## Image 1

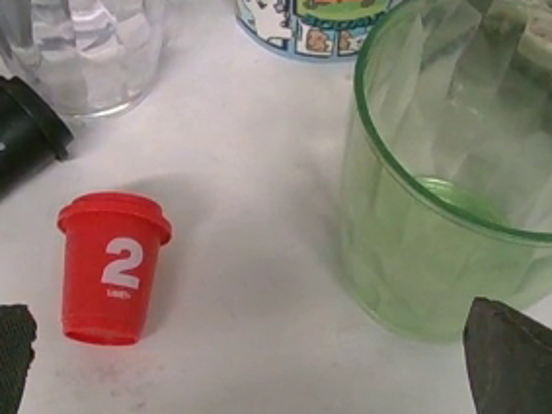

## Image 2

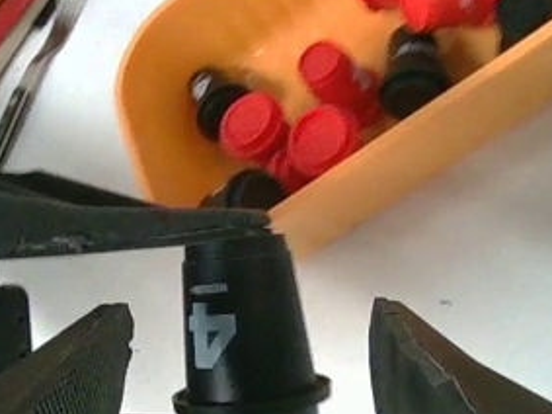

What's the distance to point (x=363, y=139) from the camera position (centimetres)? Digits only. 39.2
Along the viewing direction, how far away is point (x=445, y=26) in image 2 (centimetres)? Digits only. 36.8
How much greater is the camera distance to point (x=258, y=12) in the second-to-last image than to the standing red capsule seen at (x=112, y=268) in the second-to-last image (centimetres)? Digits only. 7.7
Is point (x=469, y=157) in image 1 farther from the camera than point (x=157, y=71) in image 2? no
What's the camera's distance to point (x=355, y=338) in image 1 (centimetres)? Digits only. 25.5
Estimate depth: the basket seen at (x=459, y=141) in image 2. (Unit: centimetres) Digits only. 34.6
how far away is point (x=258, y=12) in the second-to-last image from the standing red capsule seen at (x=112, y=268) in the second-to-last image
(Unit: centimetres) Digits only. 13.0
